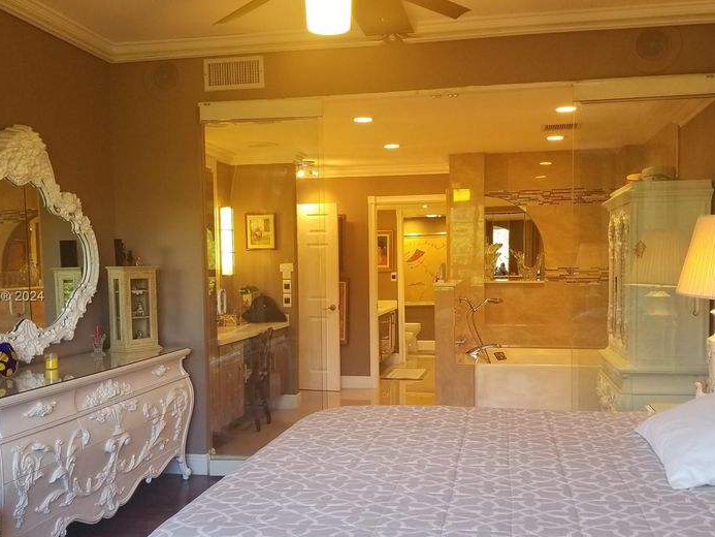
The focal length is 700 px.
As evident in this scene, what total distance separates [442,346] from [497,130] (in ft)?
6.21

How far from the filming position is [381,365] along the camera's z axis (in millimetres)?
9059

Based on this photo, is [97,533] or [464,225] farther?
[464,225]

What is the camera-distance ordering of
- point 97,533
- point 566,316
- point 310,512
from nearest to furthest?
point 310,512
point 97,533
point 566,316

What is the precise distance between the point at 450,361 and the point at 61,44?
3.87 m

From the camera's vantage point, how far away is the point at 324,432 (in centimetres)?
263

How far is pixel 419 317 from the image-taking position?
1094cm

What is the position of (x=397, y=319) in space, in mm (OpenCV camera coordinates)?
(542, 693, 9510)

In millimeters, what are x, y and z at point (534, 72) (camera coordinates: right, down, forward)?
(1010, -1111, 4089)

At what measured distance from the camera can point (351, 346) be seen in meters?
7.99

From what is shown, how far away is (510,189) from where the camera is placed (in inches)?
281

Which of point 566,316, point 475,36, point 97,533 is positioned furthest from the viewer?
point 566,316

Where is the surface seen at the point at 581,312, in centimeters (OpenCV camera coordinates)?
(142, 28, 449)

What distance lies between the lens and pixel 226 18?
2.84 metres

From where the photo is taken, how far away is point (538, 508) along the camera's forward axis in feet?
5.90

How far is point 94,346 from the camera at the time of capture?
3.95 m

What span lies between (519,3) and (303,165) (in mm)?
1665

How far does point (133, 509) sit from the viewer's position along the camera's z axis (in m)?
3.81

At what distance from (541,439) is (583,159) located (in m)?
2.21

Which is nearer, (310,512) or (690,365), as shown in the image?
(310,512)

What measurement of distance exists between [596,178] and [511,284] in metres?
2.95

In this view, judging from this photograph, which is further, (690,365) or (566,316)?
(566,316)

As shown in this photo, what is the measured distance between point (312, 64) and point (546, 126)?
93.9 inches
